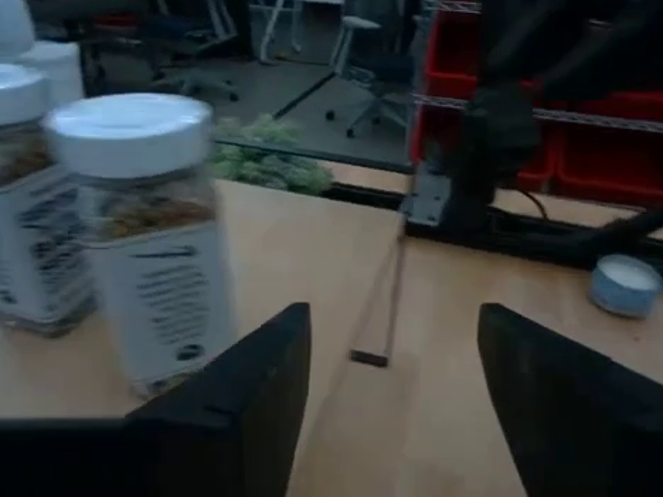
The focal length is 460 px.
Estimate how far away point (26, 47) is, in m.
2.096
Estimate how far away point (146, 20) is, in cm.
326.1
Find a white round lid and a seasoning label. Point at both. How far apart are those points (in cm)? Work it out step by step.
White round lid: at (129, 135), depth: about 13.0 cm
Seasoning label: at (157, 269), depth: about 14.8 cm
Difference in the image plane: about 3.9 cm
Depth difference = 14.8 - 13.0 = 1.8 cm
Straight-line distance = sqrt(difference in the image plane^2 + depth difference^2) = sqrt(3.9^2 + 1.8^2) = 4.3 cm
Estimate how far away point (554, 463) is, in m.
0.074
